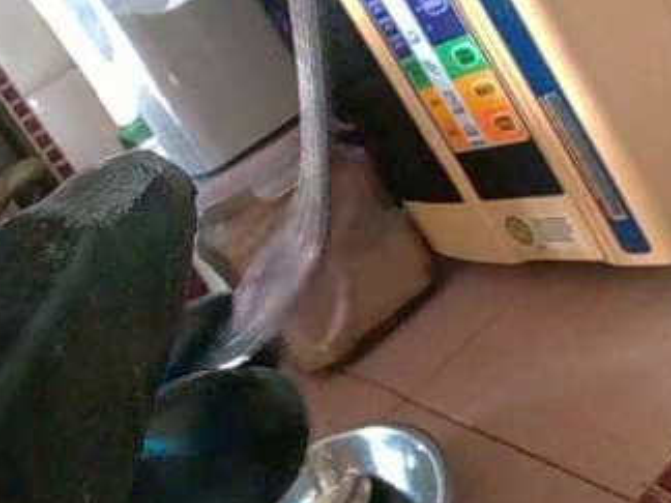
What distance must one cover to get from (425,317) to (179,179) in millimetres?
458

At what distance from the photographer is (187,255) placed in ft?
0.328

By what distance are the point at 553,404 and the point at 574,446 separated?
35mm

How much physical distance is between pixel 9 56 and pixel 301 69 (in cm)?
50.6

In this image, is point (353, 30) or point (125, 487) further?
point (353, 30)

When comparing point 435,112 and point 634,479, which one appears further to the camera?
point 435,112

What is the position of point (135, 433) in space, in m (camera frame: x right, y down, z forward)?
(-0.019, 0.017, 0.085)

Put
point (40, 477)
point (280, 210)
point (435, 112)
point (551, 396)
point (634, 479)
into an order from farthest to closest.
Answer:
point (280, 210), point (435, 112), point (551, 396), point (634, 479), point (40, 477)

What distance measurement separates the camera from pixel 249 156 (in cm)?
54.0

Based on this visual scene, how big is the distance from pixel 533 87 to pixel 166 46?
0.860ft

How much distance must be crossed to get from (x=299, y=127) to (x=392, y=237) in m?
0.095

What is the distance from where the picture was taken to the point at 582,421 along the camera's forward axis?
36.4 cm

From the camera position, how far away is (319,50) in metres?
0.519

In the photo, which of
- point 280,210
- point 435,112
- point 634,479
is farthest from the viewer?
point 280,210

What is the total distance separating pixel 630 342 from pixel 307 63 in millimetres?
279

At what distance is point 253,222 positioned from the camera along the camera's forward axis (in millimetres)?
526

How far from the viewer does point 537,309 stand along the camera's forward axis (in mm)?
466

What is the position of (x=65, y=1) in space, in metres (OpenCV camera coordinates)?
(-0.182, -0.170, 0.558)

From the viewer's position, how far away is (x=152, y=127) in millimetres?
586

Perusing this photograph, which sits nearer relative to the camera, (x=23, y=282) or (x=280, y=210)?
(x=23, y=282)

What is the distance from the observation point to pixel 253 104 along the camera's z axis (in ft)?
1.795

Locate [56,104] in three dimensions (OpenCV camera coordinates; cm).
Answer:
(-31.0, -16.7, 93.9)

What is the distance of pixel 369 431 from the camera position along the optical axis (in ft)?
1.340
